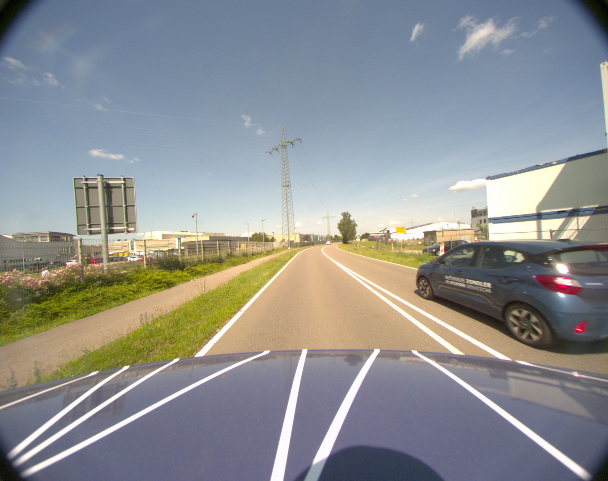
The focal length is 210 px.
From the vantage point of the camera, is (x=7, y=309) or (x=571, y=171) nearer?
(x=7, y=309)

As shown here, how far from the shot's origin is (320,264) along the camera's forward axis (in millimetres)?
15459

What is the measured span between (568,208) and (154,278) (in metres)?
19.8

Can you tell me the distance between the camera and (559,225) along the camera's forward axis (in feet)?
36.9

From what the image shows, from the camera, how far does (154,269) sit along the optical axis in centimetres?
1025

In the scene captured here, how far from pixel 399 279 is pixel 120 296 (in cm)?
989

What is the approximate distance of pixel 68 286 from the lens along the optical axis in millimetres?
6173

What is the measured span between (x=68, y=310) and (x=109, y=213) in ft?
15.6

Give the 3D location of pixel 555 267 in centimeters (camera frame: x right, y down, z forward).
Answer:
(313, 31, 268)

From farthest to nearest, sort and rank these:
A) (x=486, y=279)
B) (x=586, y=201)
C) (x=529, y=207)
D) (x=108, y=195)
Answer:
(x=529, y=207), (x=586, y=201), (x=108, y=195), (x=486, y=279)

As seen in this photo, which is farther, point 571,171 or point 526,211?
point 526,211

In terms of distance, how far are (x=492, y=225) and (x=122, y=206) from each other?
66.0 feet

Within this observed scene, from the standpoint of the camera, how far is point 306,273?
11.2 meters

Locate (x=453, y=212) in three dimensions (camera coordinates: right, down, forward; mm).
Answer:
(28591, -5848, 41239)

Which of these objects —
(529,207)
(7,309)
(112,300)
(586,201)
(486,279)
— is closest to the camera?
(486,279)

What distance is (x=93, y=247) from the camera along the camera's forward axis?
6.82 m

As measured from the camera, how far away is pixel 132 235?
8774mm

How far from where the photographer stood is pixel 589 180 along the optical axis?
33.8 ft

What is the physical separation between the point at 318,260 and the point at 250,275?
9533 mm

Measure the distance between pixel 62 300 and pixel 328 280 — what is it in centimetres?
810

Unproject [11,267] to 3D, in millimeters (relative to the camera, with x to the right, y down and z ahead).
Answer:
(-6719, 571, 4882)

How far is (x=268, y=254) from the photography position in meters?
31.8

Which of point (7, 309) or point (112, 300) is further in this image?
point (112, 300)
